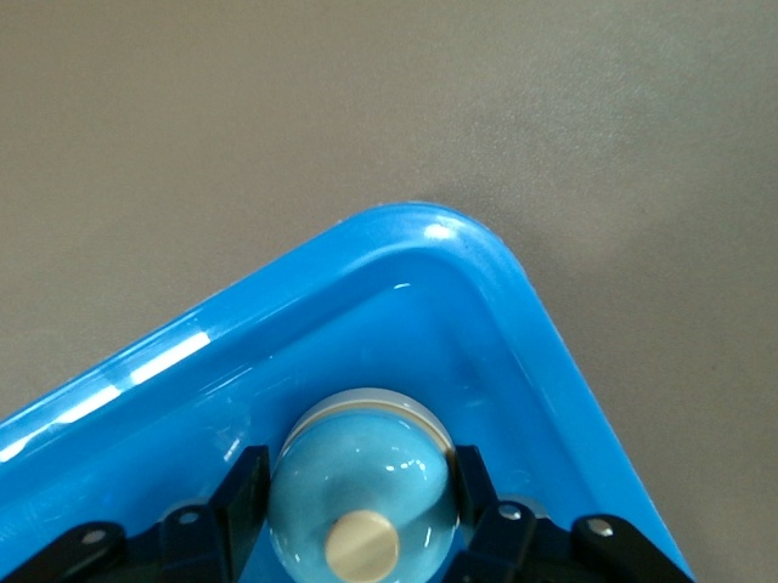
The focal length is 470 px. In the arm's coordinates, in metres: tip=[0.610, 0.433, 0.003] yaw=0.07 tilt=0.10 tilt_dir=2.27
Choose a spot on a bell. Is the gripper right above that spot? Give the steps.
Bell: pixel (359, 485)
Going straight down, the gripper lands at: (360, 464)
Error right in the image ≈ 0.004 m
Error up in the image ≈ 0.010 m (measured in the arm's xy plane; from this camera angle, the point appears below the landing spot)
Image right, in the arm's axes = (cos(yaw), sin(yaw)) = (cos(0.07), sin(0.07)) = (0.998, 0.070)
Image up, in the arm's axes = (-sin(yaw), cos(yaw)) = (-0.070, 0.998)
Move = error right · image right + error up · image up = 0.004 · (0.998, 0.070) + 0.010 · (-0.070, 0.998) = (0.003, 0.010) m
Goal = tip + move = (0.610, 0.433) + (0.003, 0.010) = (0.613, 0.443) m
Distance to move = √(0.003² + 0.010²) = 0.010 m
Lined up (within 0.02 m)? 0.010 < 0.02, so yes
